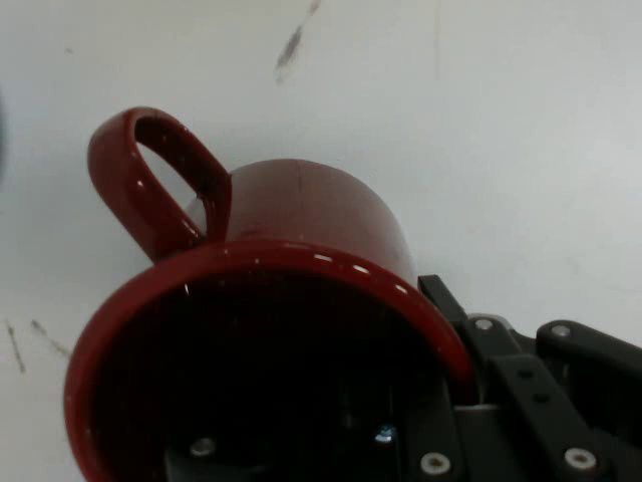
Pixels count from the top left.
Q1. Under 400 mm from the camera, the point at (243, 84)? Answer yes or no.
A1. yes

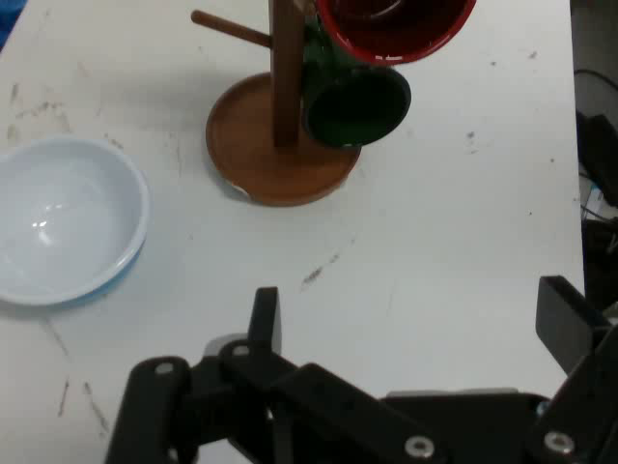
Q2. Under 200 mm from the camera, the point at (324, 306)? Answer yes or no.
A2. no

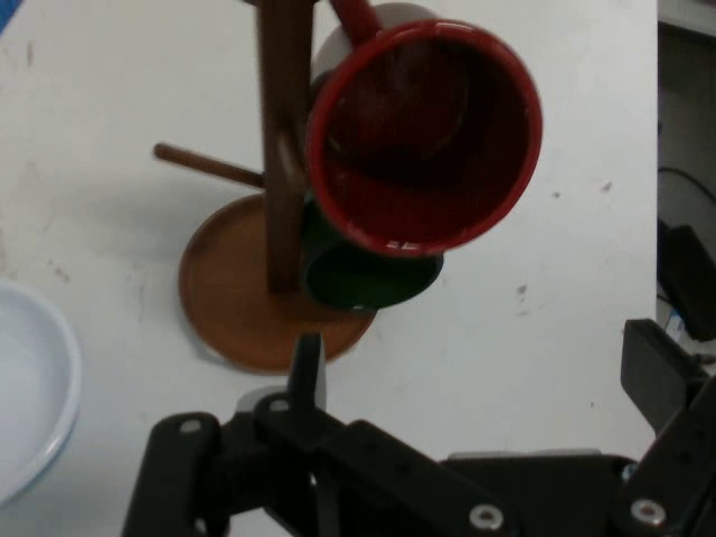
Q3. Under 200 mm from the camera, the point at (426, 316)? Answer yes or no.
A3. no

